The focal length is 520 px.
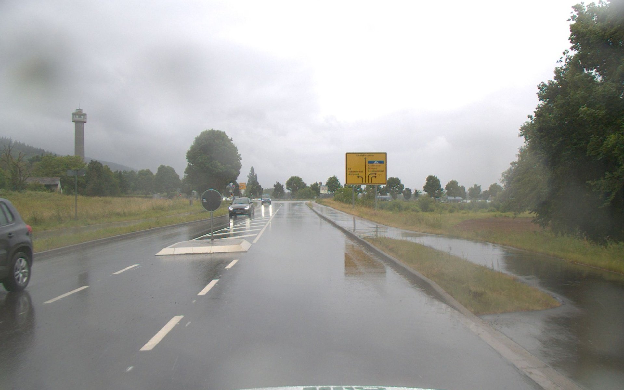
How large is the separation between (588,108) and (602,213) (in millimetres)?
6241

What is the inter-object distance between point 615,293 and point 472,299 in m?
2.55

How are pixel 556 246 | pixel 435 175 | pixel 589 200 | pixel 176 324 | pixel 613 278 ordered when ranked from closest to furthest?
pixel 176 324 < pixel 613 278 < pixel 556 246 < pixel 589 200 < pixel 435 175

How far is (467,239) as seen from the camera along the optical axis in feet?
59.8

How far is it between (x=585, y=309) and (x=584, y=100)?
14426 mm

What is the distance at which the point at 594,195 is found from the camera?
22.6 meters

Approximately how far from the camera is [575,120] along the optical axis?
2152 centimetres

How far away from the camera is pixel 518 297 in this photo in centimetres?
764

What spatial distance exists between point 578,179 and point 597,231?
5192 millimetres

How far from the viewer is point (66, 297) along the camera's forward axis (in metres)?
8.62

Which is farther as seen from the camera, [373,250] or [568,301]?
[373,250]

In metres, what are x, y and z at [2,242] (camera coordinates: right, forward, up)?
(-5.20, 8.66, -0.80)

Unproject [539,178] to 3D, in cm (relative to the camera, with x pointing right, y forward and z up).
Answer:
(1014, 2385, 59)

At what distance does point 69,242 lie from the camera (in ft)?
58.9

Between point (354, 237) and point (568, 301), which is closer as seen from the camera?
point (568, 301)

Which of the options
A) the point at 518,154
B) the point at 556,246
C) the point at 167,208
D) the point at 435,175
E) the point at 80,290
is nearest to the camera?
the point at 80,290

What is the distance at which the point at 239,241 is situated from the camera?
16.2 metres

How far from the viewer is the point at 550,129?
72.3 ft

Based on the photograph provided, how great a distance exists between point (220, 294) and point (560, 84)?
2082 cm

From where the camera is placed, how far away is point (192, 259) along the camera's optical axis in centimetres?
1452

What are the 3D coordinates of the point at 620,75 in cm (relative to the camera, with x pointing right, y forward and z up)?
(1042, 1804, 381)

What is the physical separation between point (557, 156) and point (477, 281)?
15848 millimetres

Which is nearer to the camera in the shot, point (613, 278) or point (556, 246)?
point (613, 278)
